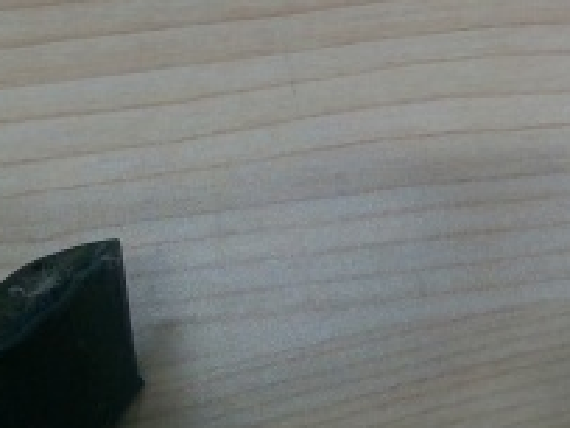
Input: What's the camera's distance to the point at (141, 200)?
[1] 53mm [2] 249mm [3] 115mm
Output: [3] 115mm
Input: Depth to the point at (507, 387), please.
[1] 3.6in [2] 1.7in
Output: [1] 3.6in
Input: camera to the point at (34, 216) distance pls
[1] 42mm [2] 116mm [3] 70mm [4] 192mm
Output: [2] 116mm
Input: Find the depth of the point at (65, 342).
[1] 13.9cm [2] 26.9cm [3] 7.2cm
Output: [3] 7.2cm
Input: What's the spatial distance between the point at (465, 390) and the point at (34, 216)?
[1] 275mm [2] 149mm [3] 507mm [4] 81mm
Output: [4] 81mm
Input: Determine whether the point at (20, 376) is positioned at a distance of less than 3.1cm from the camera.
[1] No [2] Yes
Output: [1] No
